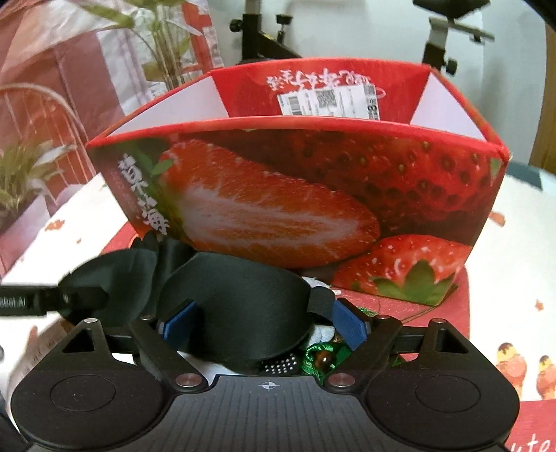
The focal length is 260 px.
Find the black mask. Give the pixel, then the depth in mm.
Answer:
[240,306], 144 mm

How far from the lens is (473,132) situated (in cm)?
10.4

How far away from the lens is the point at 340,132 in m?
0.102

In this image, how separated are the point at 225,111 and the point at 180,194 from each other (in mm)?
239

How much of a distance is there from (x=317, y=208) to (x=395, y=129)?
0.205ft

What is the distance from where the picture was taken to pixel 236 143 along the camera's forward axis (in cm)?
12.9

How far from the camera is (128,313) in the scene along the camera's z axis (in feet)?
0.578

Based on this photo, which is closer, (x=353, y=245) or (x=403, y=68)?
(x=353, y=245)

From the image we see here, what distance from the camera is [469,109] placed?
0.366 ft

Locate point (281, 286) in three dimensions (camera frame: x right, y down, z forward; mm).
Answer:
(9, 25, 152)

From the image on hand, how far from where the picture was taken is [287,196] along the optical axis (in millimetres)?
143

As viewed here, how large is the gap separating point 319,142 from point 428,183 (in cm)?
5.4

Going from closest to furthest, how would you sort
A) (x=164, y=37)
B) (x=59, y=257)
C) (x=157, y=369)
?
(x=157, y=369) → (x=59, y=257) → (x=164, y=37)

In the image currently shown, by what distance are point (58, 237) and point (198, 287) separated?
351 mm

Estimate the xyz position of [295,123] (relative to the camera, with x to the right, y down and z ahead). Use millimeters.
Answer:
(13, -54, 108)

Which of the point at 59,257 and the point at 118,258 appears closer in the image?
the point at 118,258

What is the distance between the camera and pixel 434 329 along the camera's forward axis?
7.5cm

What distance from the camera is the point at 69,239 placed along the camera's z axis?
1.053 feet
